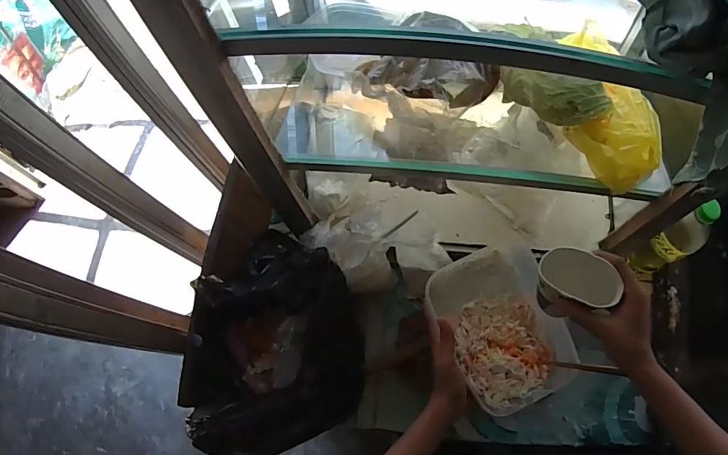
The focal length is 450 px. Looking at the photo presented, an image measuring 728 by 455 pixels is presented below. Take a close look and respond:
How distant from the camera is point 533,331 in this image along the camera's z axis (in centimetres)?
55.5

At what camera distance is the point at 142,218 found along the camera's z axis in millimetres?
468

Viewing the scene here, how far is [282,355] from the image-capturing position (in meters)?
0.512

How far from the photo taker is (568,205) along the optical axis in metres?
0.655

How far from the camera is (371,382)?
0.628 metres

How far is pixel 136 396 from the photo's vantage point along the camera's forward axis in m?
1.381

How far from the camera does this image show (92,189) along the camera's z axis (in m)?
0.376

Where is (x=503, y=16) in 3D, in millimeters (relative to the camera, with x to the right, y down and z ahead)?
(183, -295, 555)

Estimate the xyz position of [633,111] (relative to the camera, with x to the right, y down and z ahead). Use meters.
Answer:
(0.326, -0.149, 0.472)

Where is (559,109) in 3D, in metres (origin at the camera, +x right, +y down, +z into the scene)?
(0.202, -0.127, 0.432)

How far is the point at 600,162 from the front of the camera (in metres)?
0.424

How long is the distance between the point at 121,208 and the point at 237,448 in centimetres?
29.8

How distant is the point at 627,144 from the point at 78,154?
1.764ft

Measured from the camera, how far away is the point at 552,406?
1.927 ft
